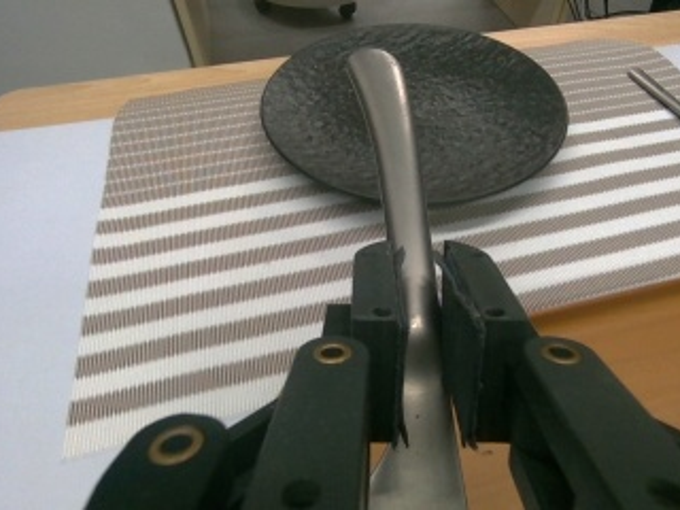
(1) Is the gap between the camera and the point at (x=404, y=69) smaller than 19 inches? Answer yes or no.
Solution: Yes
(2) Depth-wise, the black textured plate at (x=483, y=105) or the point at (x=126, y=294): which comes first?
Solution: The point at (x=126, y=294)
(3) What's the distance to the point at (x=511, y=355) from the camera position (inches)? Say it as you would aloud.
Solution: Three inches
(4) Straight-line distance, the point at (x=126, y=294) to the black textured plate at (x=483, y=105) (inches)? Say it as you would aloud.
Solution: Ten inches
